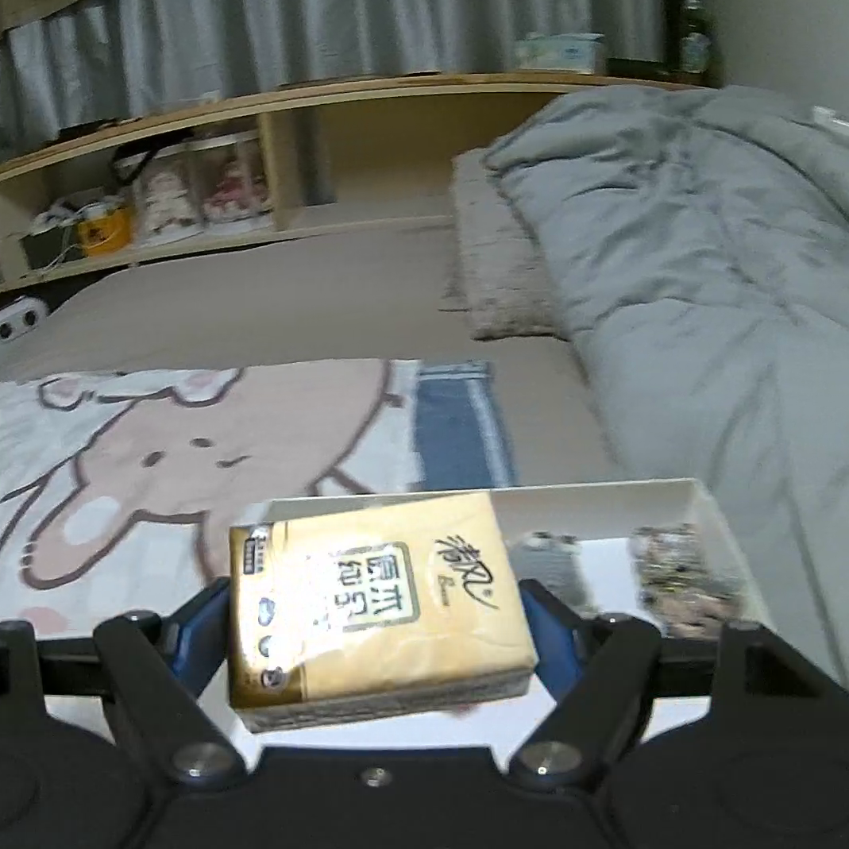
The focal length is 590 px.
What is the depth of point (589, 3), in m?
1.015
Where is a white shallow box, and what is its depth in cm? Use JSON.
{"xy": [710, 512], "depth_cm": 35.6}
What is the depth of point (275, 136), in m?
1.038
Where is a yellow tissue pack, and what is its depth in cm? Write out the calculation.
Location: (374, 600)
Endpoints: (230, 622), (518, 589)
Size in the image = sqrt((518 - 230)^2 + (622 - 589)^2) = 290 px
Physical size: about 6.1 cm
Distance from the camera = focal length * physical size / size in the image = 590 * 6.1 / 290 = 12.4 cm
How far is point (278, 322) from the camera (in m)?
0.836
